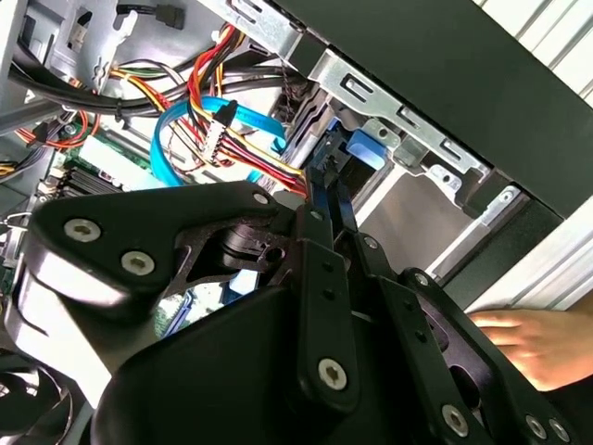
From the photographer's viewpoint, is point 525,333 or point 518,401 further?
point 525,333

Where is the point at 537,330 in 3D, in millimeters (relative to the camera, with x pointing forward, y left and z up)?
(369, -247, -112)

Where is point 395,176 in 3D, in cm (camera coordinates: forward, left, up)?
(16.2, -4.4, 2.0)

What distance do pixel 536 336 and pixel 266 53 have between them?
0.371 m

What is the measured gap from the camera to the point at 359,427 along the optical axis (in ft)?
0.216

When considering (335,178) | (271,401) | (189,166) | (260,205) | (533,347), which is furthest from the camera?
(533,347)

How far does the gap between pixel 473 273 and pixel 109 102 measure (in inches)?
9.34

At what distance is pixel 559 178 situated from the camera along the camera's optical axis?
143 millimetres

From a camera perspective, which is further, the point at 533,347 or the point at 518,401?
the point at 533,347

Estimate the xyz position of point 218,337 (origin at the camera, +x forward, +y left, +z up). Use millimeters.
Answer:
(69, 15, -22)

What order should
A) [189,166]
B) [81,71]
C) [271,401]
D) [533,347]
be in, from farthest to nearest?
[533,347] > [189,166] > [81,71] > [271,401]

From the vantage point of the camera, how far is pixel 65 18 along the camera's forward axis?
21.5cm

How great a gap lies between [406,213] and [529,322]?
231mm

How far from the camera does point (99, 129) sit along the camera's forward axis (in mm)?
296

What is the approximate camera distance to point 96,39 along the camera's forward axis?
8.69 inches

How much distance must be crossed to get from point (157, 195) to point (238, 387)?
0.051 meters

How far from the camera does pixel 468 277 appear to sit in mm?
165

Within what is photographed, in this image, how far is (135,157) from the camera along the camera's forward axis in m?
0.302

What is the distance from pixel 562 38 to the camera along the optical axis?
0.278 m

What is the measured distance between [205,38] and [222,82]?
7.8 centimetres

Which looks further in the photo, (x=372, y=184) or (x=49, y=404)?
(x=49, y=404)

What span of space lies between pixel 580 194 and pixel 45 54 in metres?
0.341

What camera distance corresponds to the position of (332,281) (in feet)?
0.293
